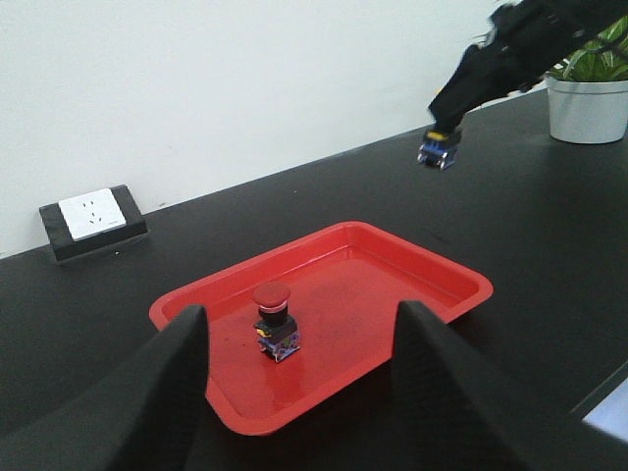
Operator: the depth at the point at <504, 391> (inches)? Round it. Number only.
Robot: 3
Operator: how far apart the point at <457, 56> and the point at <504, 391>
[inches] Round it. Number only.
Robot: 52
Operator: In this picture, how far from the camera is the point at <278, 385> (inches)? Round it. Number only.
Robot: 19
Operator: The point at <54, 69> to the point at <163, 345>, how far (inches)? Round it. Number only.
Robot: 32
